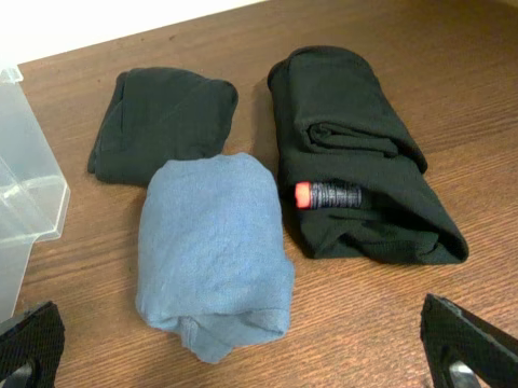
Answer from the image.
does the gripper need to shift left to line up with the black cloth seen at x=346, y=143
(Y/N) Answer: N
What's the approach distance from the fingertips to the light blue cloth seen at x=215, y=278, in m? Answer: approx. 0.077 m
Please check if the fingers are aligned to the light blue cloth seen at x=215, y=278 within 0.03 m. (Y/N) Answer: N
How far is the black cloth seen at x=346, y=143 in front of your fingers, counting only the direction they point, in m? Answer: approx. 0.178 m
